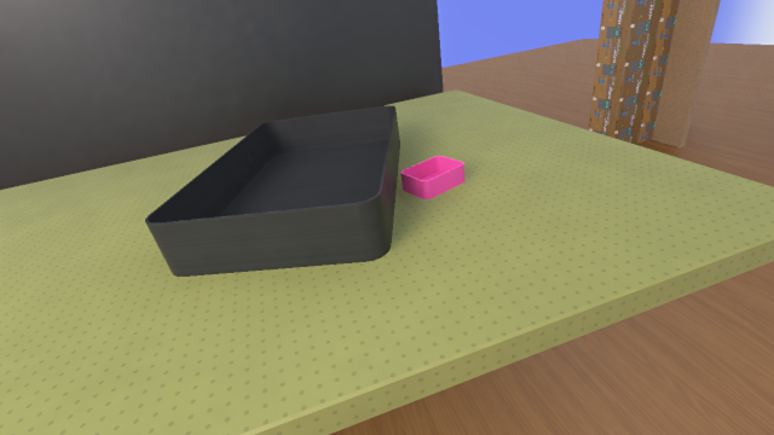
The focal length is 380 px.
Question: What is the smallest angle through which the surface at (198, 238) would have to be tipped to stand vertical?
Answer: 0°

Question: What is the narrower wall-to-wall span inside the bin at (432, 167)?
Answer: 5 centimeters

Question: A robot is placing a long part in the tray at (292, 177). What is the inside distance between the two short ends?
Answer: 35 centimeters

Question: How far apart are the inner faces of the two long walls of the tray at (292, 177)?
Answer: 23 centimeters

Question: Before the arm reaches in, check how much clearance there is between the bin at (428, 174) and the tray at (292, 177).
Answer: 1 centimeter

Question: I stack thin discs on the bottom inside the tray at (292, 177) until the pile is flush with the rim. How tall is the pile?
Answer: 6 centimeters

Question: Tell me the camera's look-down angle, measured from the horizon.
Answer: 29°

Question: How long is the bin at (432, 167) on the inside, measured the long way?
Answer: 7 centimeters

